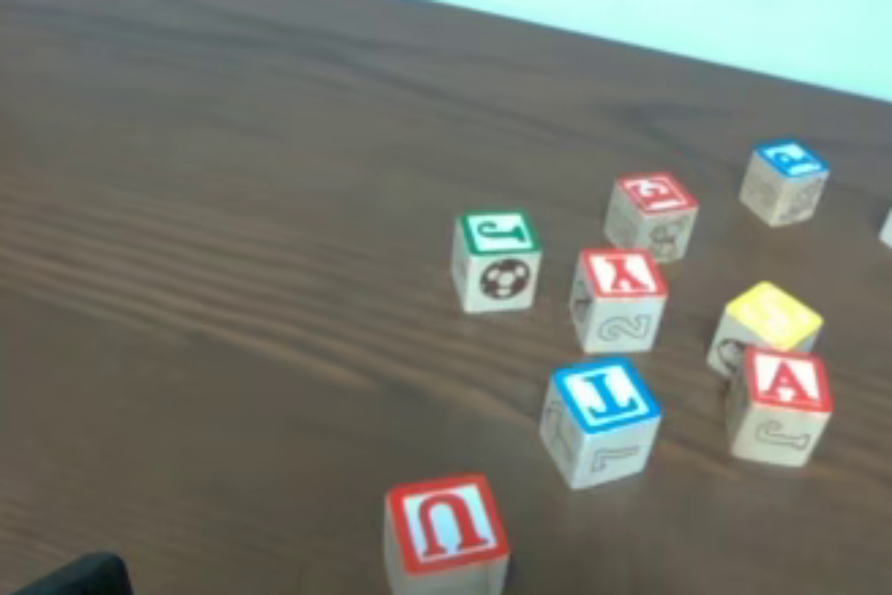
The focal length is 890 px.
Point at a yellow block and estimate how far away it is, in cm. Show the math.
Position in the image: (778, 317)
Endpoints: (748, 293), (803, 338)
Size in pixels = √((803 - 748)² + (338 - 293)²) = 71 px
Real size ≈ 2.8 cm
Depth = focal length · real size / size in pixels = 890 · 2.8 / 71 = 35.1 cm
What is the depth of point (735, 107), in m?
0.552
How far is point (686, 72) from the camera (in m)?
0.580
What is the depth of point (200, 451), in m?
0.299
